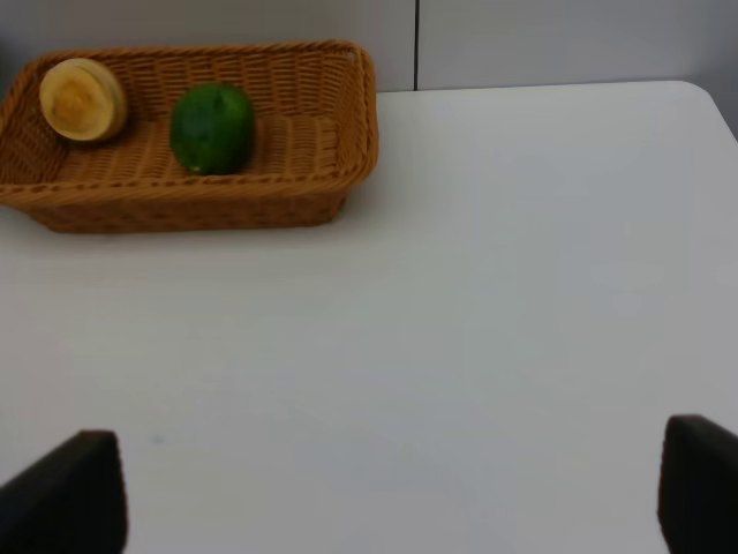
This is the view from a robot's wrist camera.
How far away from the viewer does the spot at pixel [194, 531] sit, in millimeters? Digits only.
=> 383
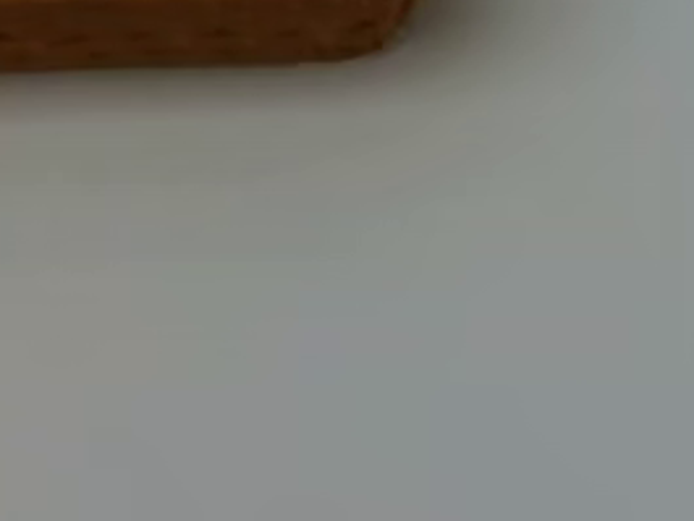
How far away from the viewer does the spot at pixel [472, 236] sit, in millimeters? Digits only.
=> 492
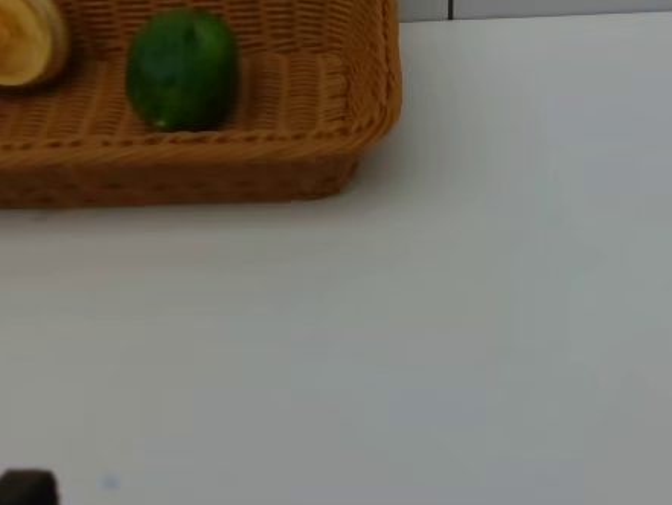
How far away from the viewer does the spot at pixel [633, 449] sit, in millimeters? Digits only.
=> 417
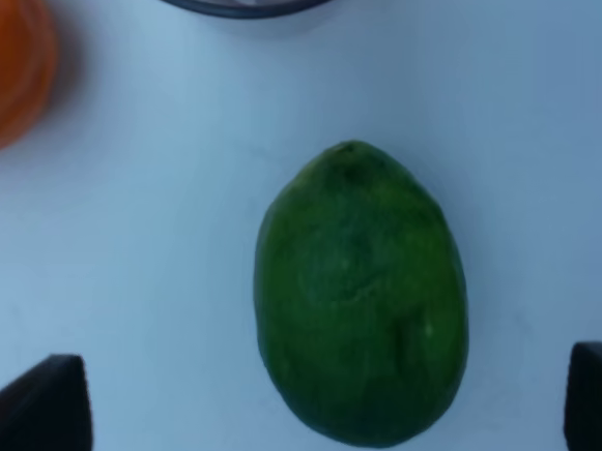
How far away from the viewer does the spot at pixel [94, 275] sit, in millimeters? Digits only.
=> 219
